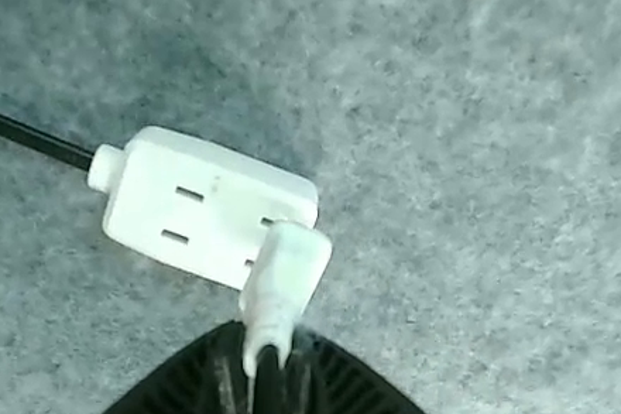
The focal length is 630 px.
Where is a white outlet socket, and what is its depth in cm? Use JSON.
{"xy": [208, 211], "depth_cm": 15.4}
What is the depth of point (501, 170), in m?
0.169
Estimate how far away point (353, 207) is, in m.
0.173
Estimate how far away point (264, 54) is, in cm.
15.7
